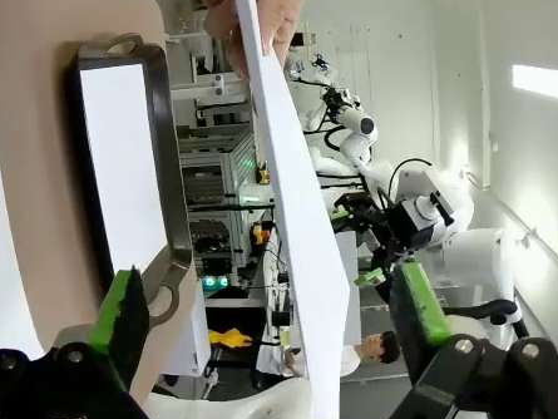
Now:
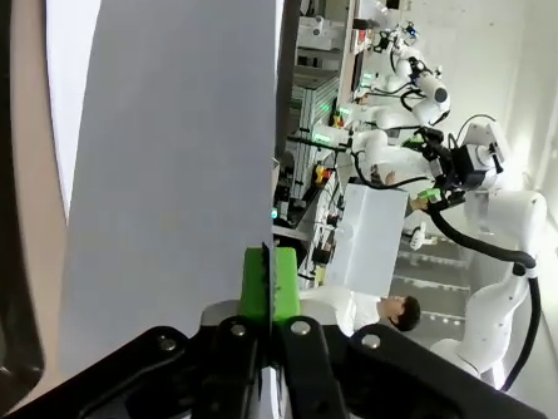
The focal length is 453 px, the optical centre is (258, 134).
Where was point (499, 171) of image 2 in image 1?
[449, 222]
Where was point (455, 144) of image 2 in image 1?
[388, 201]
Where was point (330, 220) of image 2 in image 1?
[282, 278]
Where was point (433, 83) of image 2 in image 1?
[355, 115]
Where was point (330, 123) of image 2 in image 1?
[257, 180]
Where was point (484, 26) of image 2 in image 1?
[394, 40]
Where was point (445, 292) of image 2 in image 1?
hidden
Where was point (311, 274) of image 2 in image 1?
[276, 339]
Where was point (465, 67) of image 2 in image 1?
[384, 85]
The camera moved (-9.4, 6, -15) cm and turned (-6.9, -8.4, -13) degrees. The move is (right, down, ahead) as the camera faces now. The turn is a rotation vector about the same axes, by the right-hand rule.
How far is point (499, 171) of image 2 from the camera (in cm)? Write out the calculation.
Same point in image 1: (449, 222)
Lens distortion: too large to triangulate
Estimated depth ≈ 75.2 cm
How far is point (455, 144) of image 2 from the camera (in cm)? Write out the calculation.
Same point in image 1: (388, 201)
Lens distortion: too large to triangulate
Estimated depth ≈ 82.1 cm
